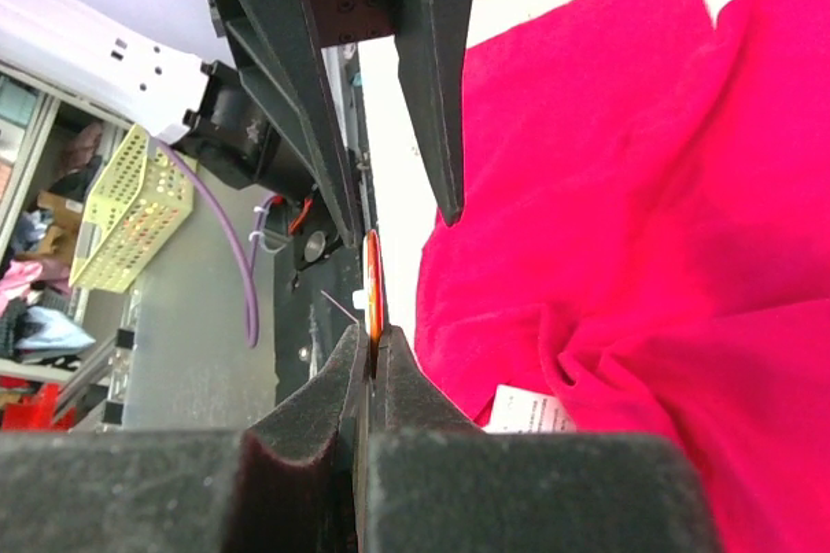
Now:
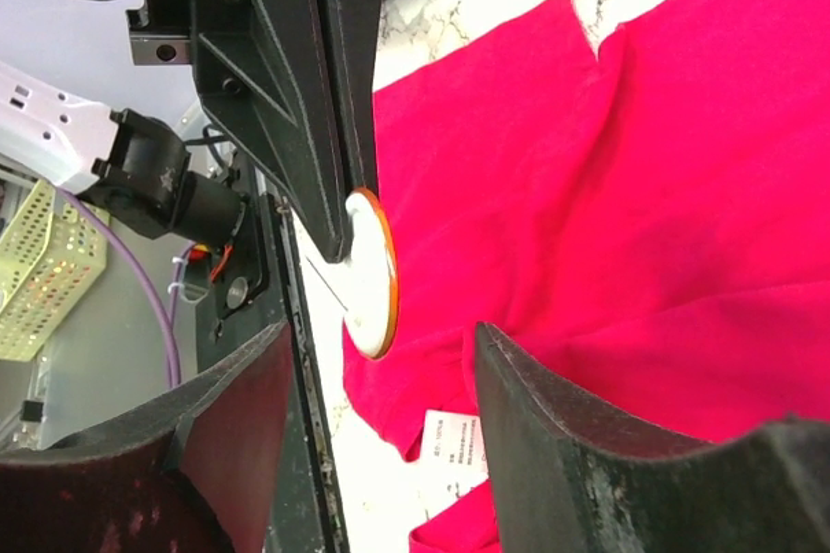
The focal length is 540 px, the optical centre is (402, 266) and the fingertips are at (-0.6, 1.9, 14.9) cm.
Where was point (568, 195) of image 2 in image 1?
[667, 175]
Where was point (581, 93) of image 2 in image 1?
[692, 64]
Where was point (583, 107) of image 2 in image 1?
[693, 80]
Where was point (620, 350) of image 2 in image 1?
[709, 346]
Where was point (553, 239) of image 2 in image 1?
[645, 221]
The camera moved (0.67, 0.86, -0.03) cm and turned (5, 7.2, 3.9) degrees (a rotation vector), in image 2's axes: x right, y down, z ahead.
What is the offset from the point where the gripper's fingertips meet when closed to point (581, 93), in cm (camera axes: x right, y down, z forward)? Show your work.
In image 1: (692, 64)
Lens distortion: small, but the parallax is too slight for a reliable depth
Depth by eye ~ 29.6 cm
Right of the camera = (x - centre x) * depth / focal length = (581 - 402) * 29.6 / 540 = 9.8 cm
Down from the camera = (y - centre y) * depth / focal length = (93 - 266) * 29.6 / 540 = -9.5 cm
From the fingertips = (right, down, depth) - fingertips = (9.8, -9.5, 29.6) - (-0.6, 1.9, 14.9) = (10.4, -11.4, 14.7) cm
Between the fingers? no
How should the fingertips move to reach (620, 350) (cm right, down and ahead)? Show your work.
In image 1: (709, 346)
Lens distortion: small
Corrected for the turn = (709, 346) rotated by (-5, -7.2, -3.9) degrees = (634, 370)
Parallax in y = 370 - 350 = 20 px
Pixels from centre = 370 - 266 = 104 px
Depth = (focal length * move down - pixels from centre * move ahead) / parallax = (540 * 0.86 - 104 * (-0.03)) / 20 = (464.4 - (-3.12)) / 20 = 467.52 / 20 = 23.4 cm
Right of the camera = (x - centre x) * depth / focal length = (620 - 402) * 23.4 / 540 = 9.4 cm
Down from the camera = (y - centre y) * depth / focal length = (350 - 266) * 23.4 / 540 = 3.6 cm
From the fingertips = (right, down, depth) - fingertips = (9.4, 3.6, 23.4) - (-0.6, 1.9, 14.9) = (10.0, 1.7, 8.5) cm
Between the fingers? no
